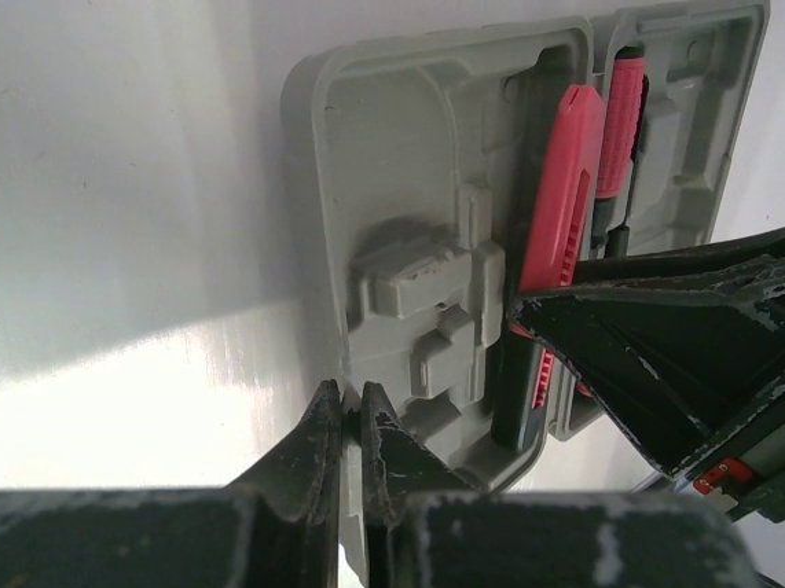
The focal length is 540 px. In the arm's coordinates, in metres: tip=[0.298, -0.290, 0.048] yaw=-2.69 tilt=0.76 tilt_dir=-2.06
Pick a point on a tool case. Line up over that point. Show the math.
Tool case: pixel (418, 133)
Going straight down, the gripper lands at: (288, 351)
Gap right in the image ≈ 0.049 m
Gap up in the image ≈ 0.064 m
Image right, in the arm's axes = (cos(yaw), sin(yaw)) = (cos(-2.69), sin(-2.69)) = (-0.900, -0.436)
Image up, in the arm's axes = (-sin(yaw), cos(yaw)) = (0.436, -0.900)
Move = gap right × image right + gap up × image up = 0.049 × (-0.900, -0.436) + 0.064 × (0.436, -0.900) = (-0.016, -0.079) m
New position = tip + move = (0.298, -0.290) + (-0.016, -0.079) = (0.282, -0.369) m
Length of the move = √((-0.016)² + (-0.079)²) = 0.081 m
Lined up before moving (within 0.02 m)? 0.081 ≥ 0.02, so no
